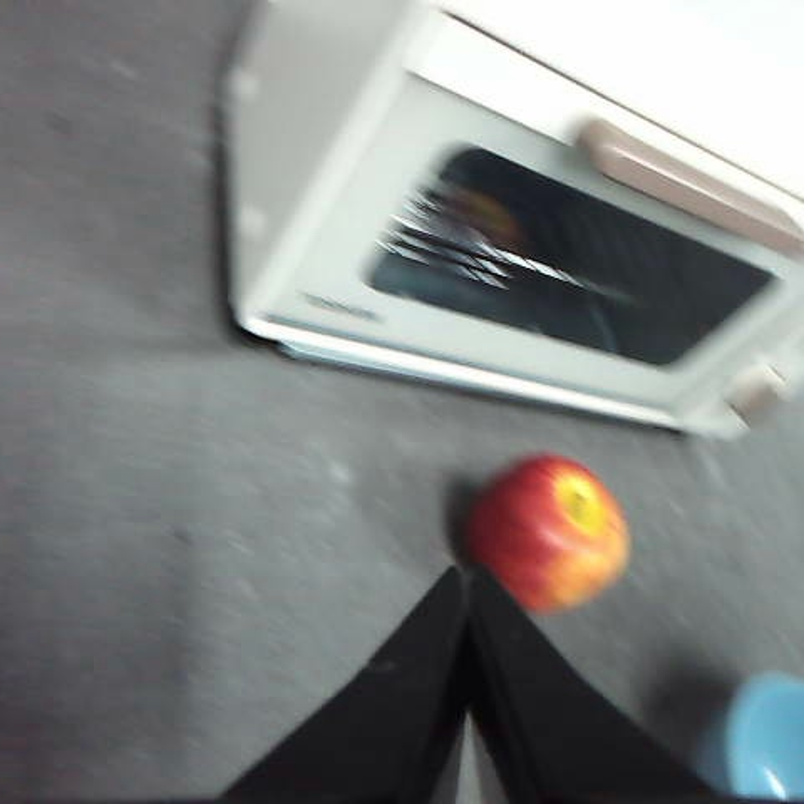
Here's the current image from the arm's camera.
Turning the photo 90 degrees so its left edge becomes the bottom, would the handle be above or below the gripper?
A. above
B. below
A. above
Suppose the image is cut in two down the middle and only the right piece is saved. Is the handle in the saved piece?
A. yes
B. no
A. yes
